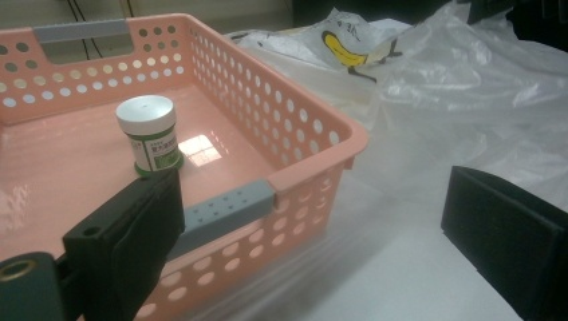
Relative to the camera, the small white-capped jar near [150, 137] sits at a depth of 215 mm.
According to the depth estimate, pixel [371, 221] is 221 mm from the camera.
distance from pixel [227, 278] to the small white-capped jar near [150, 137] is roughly 118 mm
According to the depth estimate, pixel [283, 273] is 187 mm from the camera.
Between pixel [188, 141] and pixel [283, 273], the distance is 160 mm.
